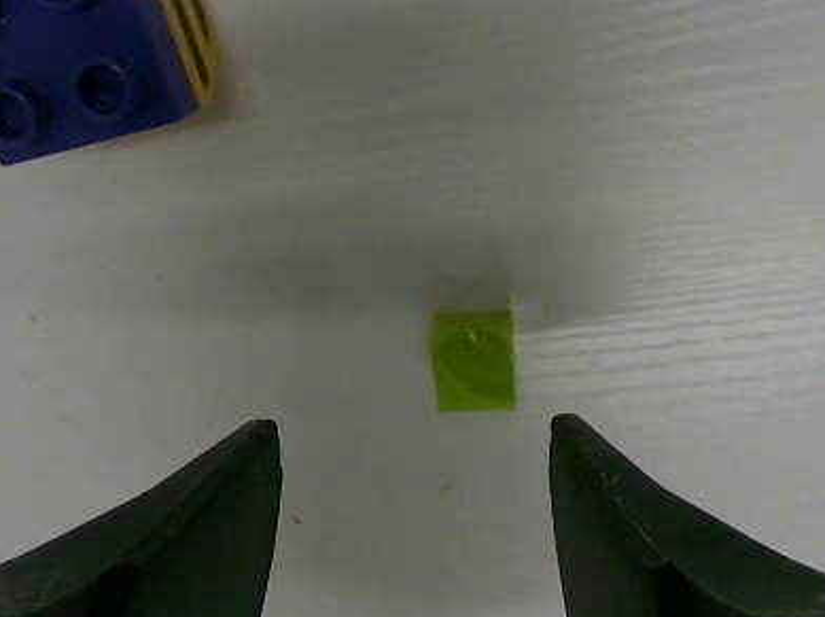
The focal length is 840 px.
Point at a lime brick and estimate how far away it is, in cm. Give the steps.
Location: (474, 361)
Endpoints: (469, 312), (476, 412)
Apparent size = √((476 − 469)² + (412 − 312)²) = 100 px
Physical size ≈ 2.1 cm
Depth = focal length × physical size ÷ apparent size = 840 × 2.1 ÷ 100 = 17.6 cm
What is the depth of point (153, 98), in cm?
12.4
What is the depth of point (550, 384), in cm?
17.5
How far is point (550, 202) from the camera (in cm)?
15.6
